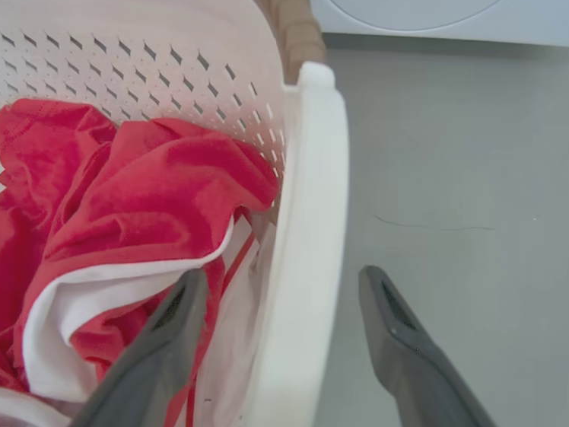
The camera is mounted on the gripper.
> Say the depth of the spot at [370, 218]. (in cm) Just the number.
26.6
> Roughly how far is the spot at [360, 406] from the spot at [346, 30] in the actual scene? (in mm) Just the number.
258
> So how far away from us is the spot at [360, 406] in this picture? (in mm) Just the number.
207
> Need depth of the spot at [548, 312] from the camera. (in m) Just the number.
0.234
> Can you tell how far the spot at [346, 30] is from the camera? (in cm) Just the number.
28.8
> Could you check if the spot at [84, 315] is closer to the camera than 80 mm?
No.
